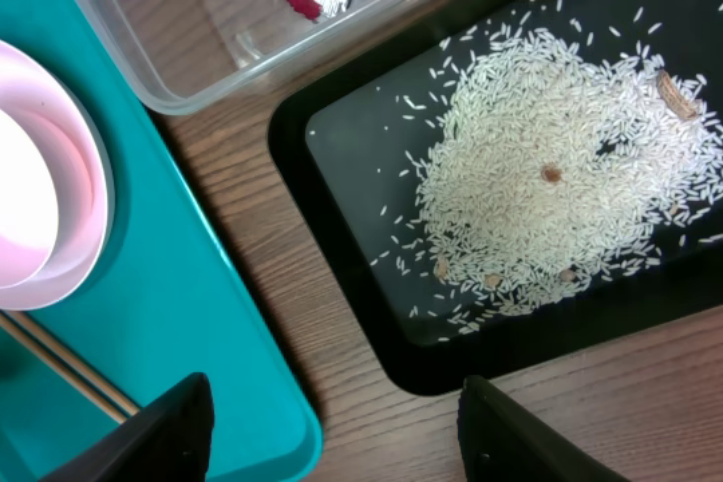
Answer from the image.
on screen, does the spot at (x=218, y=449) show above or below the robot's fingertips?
Below.

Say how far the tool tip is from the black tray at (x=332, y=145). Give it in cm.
19.3cm.

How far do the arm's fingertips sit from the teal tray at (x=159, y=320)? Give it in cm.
26.0cm.

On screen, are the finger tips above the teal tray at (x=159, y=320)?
No.

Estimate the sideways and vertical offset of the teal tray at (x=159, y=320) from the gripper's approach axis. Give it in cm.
13.0cm to the left, 11.6cm down.

